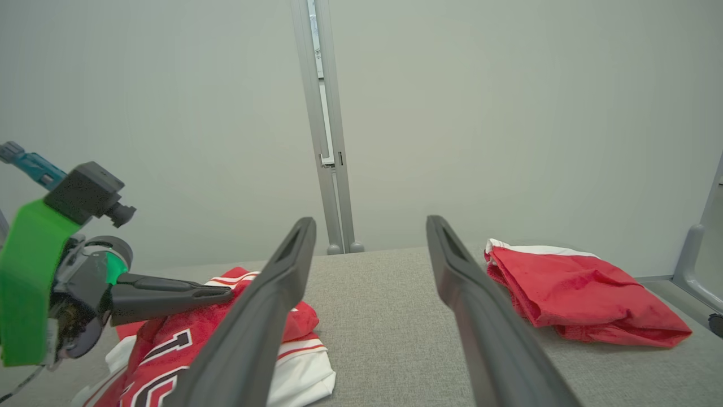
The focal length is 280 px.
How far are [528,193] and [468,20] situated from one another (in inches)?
17.95

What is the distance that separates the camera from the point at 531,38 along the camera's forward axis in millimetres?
625

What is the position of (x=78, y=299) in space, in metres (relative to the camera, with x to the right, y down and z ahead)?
(-0.181, 0.062, 0.170)

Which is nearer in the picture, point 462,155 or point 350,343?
point 350,343

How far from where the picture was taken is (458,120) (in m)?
0.690

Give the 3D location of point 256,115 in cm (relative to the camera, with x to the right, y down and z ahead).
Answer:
(-26.0, -21.8, 69.4)

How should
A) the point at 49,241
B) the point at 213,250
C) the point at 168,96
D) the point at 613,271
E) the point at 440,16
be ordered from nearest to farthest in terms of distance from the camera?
the point at 49,241, the point at 613,271, the point at 440,16, the point at 168,96, the point at 213,250

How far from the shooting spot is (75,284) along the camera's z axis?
173 mm

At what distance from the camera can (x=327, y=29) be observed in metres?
0.639

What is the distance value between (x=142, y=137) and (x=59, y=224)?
2.271 feet

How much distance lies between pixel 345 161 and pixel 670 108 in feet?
2.703

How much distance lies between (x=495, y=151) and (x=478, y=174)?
2.77 inches

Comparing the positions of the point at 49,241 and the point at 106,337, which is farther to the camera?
the point at 106,337

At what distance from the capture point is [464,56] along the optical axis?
2.112ft

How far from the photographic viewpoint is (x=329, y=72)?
66.8 cm

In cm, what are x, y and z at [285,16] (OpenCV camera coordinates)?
(-17.1, -42.6, 62.6)

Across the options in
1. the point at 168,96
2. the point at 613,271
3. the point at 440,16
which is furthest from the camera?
the point at 168,96

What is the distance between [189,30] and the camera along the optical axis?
24.82 inches

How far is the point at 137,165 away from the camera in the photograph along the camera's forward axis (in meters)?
0.735

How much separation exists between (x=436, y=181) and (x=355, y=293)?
45.7cm

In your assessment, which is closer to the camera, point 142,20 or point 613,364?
point 613,364

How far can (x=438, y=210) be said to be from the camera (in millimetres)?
767

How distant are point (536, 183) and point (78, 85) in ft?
3.940
